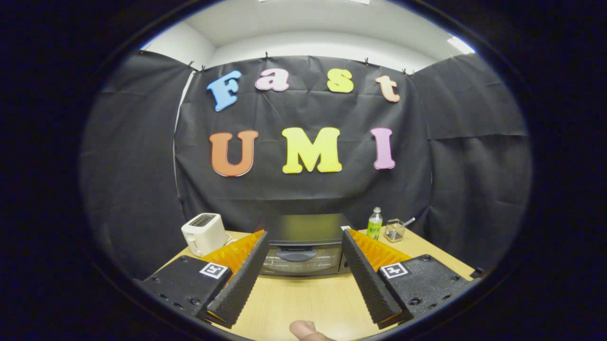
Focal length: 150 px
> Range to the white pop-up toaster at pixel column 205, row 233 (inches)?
16.4 inches.
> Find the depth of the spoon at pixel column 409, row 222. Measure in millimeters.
522 millimeters.
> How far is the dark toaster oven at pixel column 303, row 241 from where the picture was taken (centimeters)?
37.6 centimeters.
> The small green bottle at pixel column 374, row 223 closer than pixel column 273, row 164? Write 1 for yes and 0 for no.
1
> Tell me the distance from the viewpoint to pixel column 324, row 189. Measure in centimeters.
85.8 centimeters.
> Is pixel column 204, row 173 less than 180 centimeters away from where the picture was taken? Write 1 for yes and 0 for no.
1
